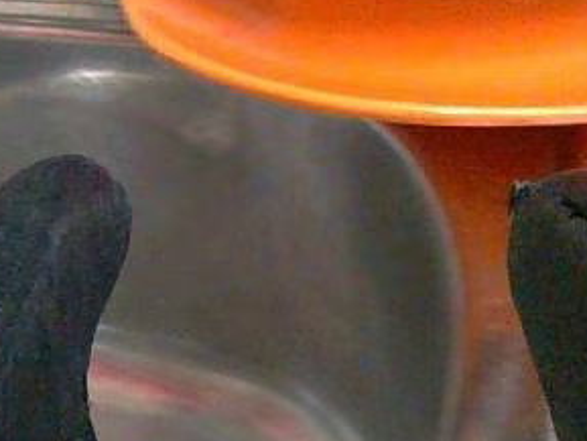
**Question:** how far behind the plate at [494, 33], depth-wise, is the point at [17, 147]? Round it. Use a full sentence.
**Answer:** Along the viewing axis, the point at [17, 147] lies beyond the plate at [494, 33] by 9 cm.

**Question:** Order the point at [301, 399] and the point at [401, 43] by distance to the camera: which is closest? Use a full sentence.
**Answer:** Between the point at [401, 43] and the point at [301, 399], the nearer to the camera turns out to be the point at [401, 43].

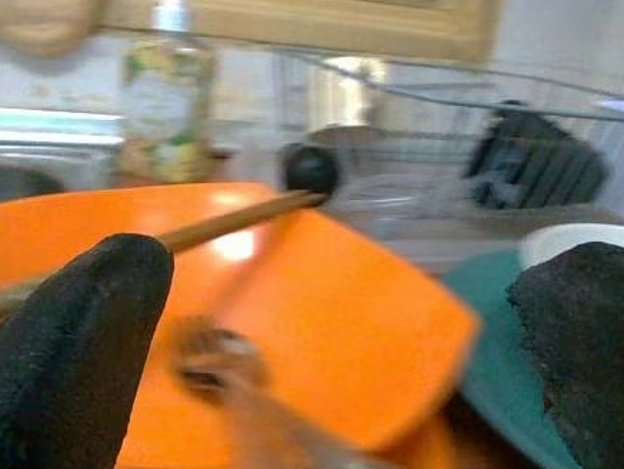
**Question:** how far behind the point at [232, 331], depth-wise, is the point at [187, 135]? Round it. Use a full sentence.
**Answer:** Along the viewing axis, the point at [187, 135] lies beyond the point at [232, 331] by 22 cm.

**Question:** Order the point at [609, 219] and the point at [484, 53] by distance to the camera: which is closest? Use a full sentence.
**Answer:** Between the point at [484, 53] and the point at [609, 219], the nearer to the camera turns out to be the point at [609, 219].

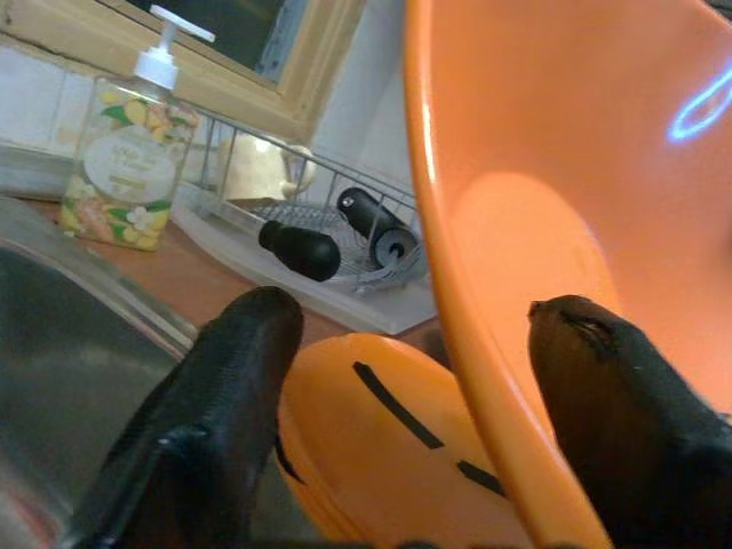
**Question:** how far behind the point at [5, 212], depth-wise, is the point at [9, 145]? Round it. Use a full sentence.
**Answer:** Along the viewing axis, the point at [9, 145] lies beyond the point at [5, 212] by 6 cm.

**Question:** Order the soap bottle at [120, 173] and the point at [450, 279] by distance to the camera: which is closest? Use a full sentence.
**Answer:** Between the point at [450, 279] and the soap bottle at [120, 173], the nearer to the camera turns out to be the point at [450, 279].

